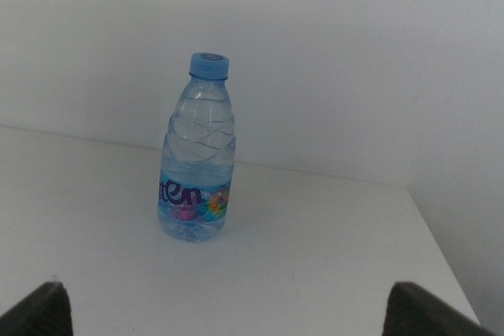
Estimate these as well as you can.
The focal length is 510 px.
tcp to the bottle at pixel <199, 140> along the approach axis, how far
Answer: 30.8 cm from the fingertips.
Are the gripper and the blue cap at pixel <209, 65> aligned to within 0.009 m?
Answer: no
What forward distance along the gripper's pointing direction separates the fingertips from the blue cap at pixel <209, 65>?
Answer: About 30.6 cm, forward only.
